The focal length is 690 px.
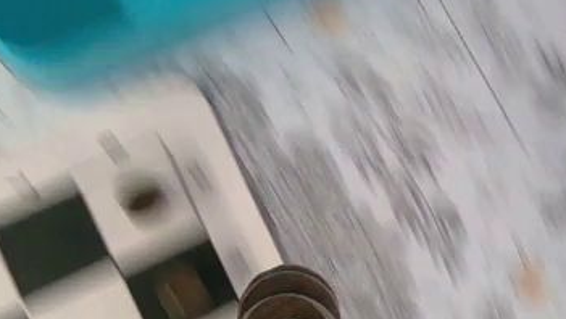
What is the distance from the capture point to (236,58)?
0.29 m

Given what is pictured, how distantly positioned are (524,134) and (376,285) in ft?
0.31

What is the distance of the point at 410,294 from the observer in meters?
0.29

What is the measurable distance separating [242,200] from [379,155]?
0.06 m

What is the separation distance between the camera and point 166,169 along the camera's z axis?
0.28 m

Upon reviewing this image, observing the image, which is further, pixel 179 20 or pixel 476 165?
pixel 476 165

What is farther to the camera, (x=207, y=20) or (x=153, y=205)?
(x=153, y=205)

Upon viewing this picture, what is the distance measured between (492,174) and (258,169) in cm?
10.2

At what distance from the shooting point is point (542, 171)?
30.4 centimetres

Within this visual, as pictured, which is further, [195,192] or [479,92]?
[479,92]

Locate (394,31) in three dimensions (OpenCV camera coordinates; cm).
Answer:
(4.8, -5.6, 29.9)

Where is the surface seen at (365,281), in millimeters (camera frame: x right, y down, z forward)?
(34, 50, 286)

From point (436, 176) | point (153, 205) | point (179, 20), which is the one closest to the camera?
point (179, 20)

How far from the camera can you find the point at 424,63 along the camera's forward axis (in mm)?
300

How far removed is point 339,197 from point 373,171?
18 mm

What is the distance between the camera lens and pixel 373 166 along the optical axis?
0.29 m

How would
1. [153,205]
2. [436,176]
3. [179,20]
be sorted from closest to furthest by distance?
[179,20], [153,205], [436,176]

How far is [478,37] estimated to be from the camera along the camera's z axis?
305mm

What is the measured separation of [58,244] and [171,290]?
4.7cm

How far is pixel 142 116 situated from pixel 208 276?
0.224ft

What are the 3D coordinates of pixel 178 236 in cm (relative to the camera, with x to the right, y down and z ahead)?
(-4.1, 3.0, 27.4)

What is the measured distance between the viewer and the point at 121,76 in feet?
0.90

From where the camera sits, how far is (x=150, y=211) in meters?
0.27
